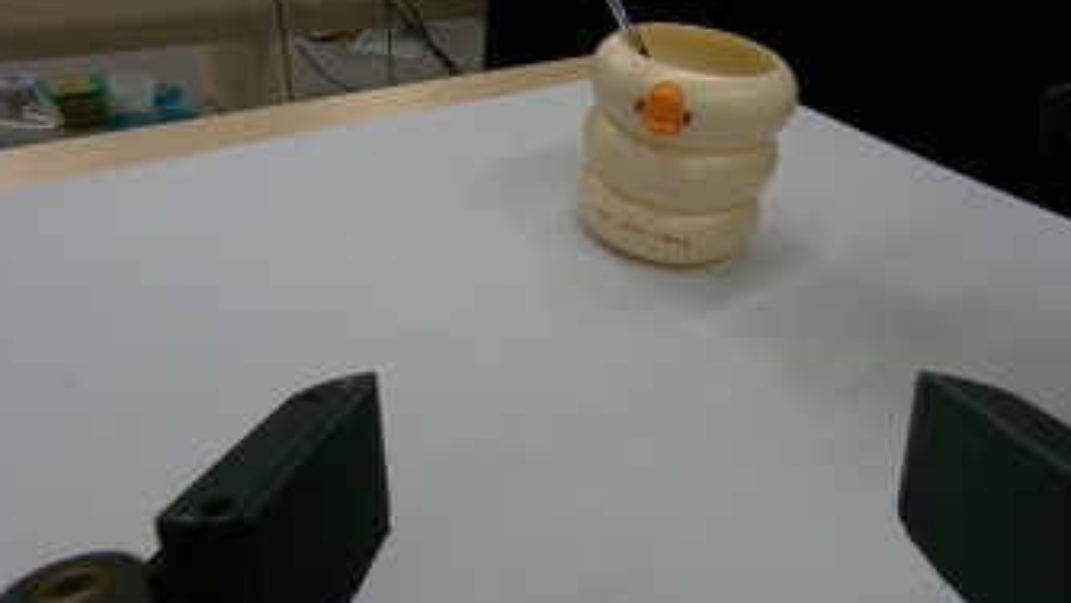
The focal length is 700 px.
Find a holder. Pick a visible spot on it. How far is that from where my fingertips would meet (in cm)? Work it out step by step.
Where the fingertips would meet: at (649, 409), depth ≈ 11.4 cm
Holder: at (681, 145), depth ≈ 32.1 cm
Ahead = object depth - fingertip depth = 32.1 - 11.4 = 20.7 cm
Right of the fingertips ≈ 3.2 cm
Down from the fingertips ≈ -10.8 cm
Total distance = √(ahead² + right² + down²) = √(20.7² + 3.2² + (-10.8)²) = 23.6 cm
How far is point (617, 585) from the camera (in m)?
0.22
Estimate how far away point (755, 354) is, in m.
0.32
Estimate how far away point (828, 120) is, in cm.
58.6
